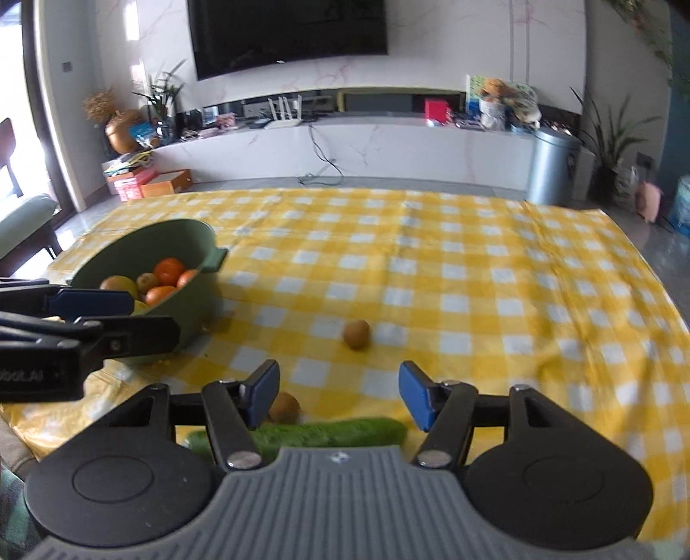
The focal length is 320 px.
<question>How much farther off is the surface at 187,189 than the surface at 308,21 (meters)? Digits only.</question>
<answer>0.57</answer>
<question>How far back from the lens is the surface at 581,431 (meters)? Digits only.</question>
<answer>0.05</answer>
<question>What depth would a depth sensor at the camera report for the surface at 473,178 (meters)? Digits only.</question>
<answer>1.57</answer>
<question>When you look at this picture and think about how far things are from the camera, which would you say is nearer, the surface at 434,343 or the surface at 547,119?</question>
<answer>surface at 434,343</answer>
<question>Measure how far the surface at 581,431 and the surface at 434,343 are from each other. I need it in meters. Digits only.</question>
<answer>0.24</answer>
